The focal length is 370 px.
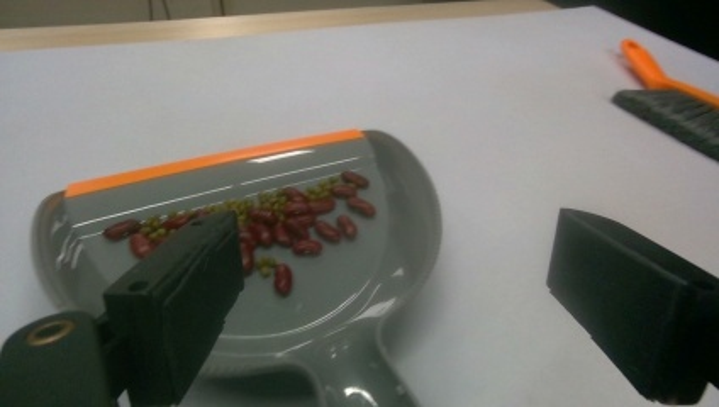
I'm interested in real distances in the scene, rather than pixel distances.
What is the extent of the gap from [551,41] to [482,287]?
1.278 ft

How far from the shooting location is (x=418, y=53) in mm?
370

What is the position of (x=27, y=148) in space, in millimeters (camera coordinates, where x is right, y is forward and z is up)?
(-195, 214, 33)

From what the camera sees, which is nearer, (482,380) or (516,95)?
(482,380)

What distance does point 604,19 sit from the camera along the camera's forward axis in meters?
0.535

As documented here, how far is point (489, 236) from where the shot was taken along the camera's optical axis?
0.213m

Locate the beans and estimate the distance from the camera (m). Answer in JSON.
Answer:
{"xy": [297, 217], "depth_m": 0.195}

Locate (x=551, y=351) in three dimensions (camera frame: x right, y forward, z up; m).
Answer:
(0.089, 0.169, -0.068)

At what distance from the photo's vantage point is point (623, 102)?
34.6 centimetres

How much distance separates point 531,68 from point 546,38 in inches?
4.17

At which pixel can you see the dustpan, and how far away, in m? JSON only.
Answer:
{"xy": [419, 211], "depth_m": 0.204}

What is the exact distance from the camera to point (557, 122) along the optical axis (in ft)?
1.025

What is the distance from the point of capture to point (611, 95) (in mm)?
363

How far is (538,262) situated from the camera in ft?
0.670

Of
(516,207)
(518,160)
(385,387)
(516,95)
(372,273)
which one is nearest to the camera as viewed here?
(385,387)

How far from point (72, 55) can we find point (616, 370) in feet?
1.353

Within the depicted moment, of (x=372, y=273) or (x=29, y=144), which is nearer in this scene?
(x=372, y=273)

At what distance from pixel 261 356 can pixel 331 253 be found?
0.060 metres

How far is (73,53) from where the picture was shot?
0.289 meters
